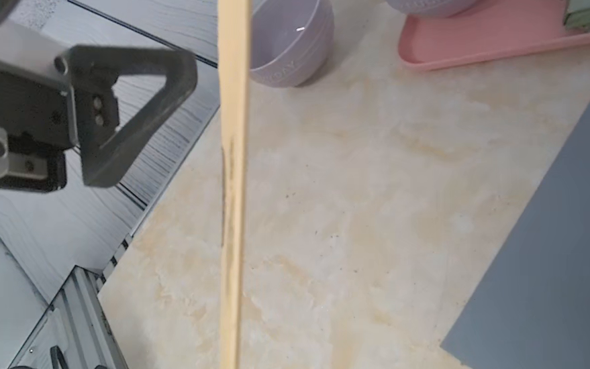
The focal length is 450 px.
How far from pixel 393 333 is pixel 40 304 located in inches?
22.11

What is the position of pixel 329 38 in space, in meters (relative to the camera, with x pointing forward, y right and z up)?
(0.481, 0.031, 0.138)

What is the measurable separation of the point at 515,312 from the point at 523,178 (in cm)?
8.5

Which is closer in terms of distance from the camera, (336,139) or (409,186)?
(409,186)

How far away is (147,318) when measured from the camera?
49.0 centimetres

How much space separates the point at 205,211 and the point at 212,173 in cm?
4.9

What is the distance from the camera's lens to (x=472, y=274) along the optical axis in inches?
12.29

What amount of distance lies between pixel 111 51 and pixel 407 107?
27.9 cm

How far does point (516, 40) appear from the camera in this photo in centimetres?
37.1

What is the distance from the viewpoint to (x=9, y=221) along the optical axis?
593 millimetres

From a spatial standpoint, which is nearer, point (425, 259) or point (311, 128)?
point (425, 259)

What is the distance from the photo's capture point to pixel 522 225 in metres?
0.308

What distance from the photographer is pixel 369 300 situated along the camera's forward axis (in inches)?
13.55

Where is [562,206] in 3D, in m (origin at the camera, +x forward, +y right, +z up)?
(0.302, 0.159, -0.014)

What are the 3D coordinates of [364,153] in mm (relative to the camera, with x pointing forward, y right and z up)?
(414, 58, 24)

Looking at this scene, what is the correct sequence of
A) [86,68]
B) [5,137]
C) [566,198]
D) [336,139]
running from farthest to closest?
1. [336,139]
2. [566,198]
3. [86,68]
4. [5,137]

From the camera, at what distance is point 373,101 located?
17.16 inches

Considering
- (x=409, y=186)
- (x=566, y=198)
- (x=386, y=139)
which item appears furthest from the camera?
(x=386, y=139)

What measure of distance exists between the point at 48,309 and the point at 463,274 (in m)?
0.589

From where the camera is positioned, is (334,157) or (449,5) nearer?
(449,5)

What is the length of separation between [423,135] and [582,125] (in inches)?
4.06

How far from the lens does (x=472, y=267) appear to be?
0.314 metres

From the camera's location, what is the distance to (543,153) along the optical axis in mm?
324
